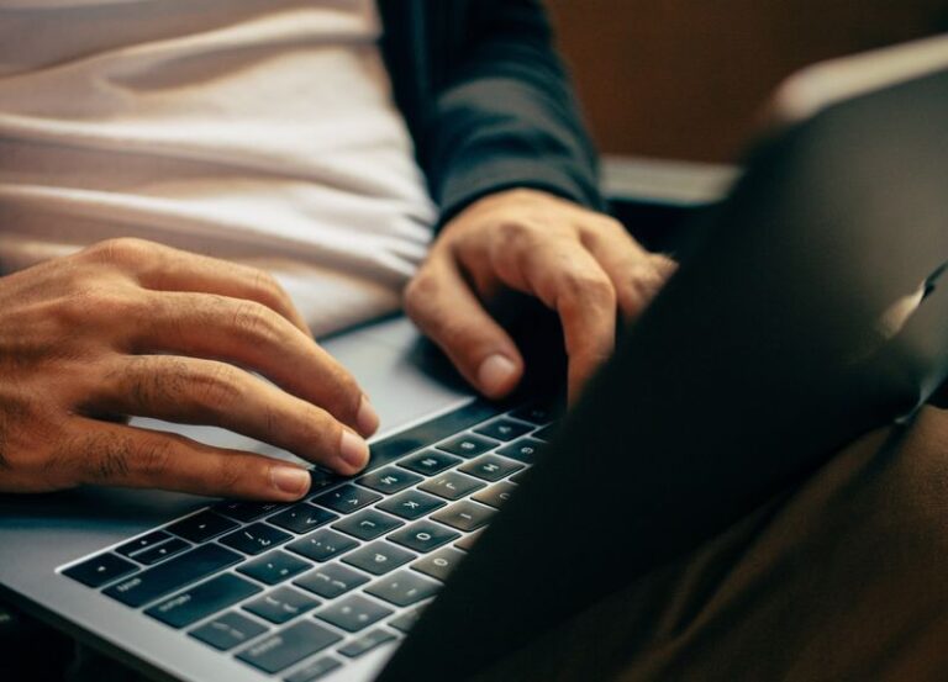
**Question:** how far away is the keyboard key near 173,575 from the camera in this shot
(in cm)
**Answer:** About 50.4 centimetres

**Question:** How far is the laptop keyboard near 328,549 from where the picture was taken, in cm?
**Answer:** About 51.8 centimetres

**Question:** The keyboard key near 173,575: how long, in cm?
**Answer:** About 4.2 centimetres

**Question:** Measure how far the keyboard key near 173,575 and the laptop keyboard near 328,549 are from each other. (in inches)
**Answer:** About 2.0 inches

